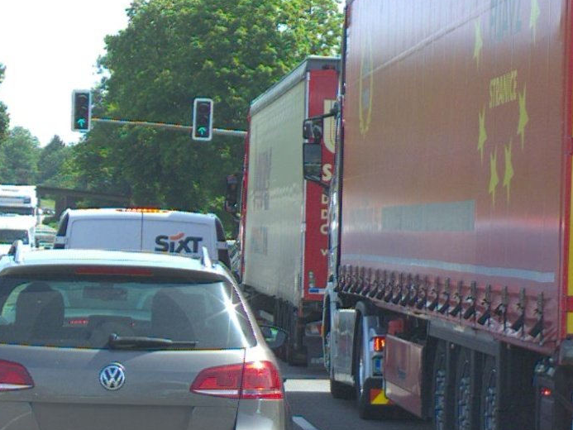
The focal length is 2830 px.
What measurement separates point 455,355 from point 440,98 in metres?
2.02

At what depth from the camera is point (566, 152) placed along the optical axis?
15.0 metres

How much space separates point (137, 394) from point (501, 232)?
552cm

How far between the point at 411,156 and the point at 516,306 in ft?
22.3

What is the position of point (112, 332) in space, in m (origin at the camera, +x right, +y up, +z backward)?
(-0.78, -0.52, -12.73)

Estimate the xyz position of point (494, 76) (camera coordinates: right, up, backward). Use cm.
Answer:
(135, 89, -1843)

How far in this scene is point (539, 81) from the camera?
1646 cm

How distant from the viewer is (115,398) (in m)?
12.7

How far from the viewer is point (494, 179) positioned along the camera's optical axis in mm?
18231

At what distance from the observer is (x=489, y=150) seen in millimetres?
18538

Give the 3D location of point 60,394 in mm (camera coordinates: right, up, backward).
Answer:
(-1015, -802, -12709)

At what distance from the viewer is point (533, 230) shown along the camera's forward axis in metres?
16.2

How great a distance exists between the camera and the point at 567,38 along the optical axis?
15127mm

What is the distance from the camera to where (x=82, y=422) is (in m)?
12.7

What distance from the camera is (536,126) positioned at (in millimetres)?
16443
